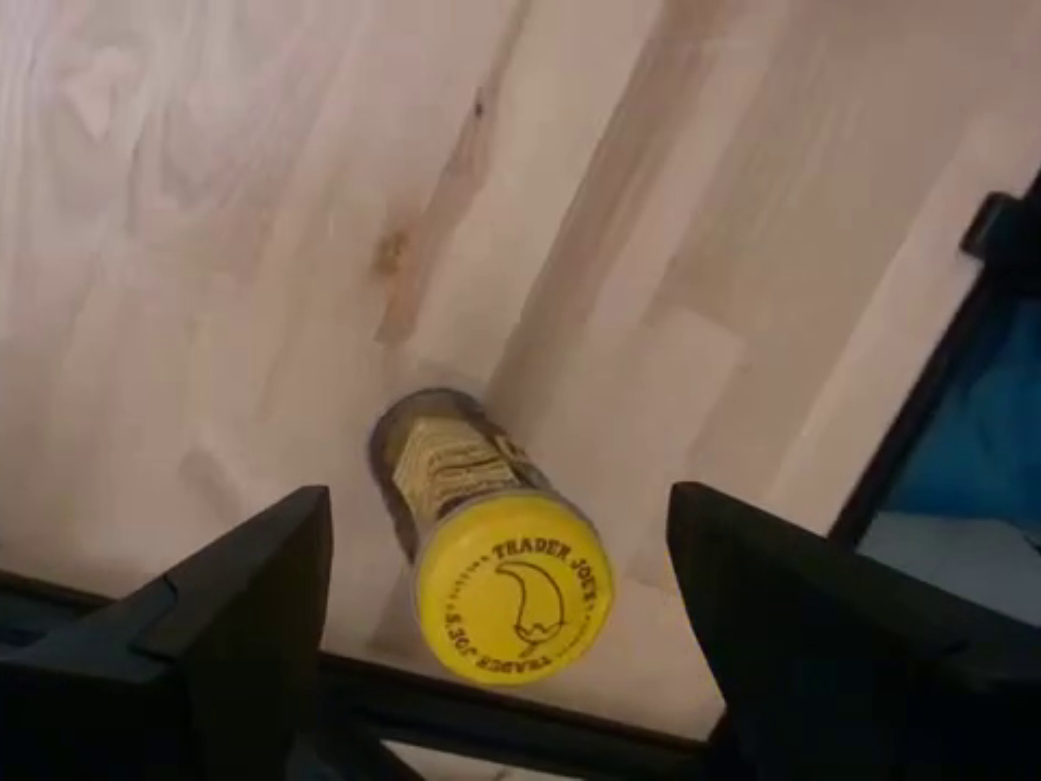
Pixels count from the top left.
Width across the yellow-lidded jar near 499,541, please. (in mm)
42 mm, roughly.
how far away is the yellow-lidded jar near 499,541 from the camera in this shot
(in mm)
About 162 mm from the camera.
